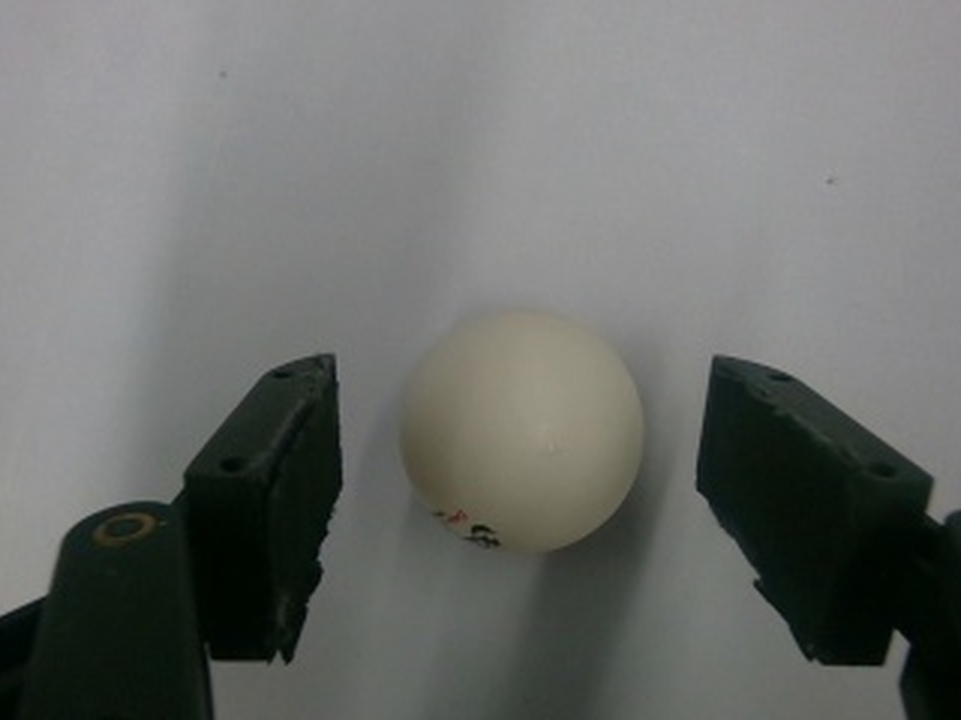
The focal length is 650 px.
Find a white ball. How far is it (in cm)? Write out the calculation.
Position in the image: (521, 439)
Endpoints: (403, 432), (641, 432)
Size in the image = 641 - 403 = 238 px
Physical size ≈ 3.8 cm
Depth = focal length × physical size / size in the image = 650 × 3.8 / 238 = 10.4 cm
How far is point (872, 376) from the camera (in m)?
0.12
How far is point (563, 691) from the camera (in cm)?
13.0
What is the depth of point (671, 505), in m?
0.13
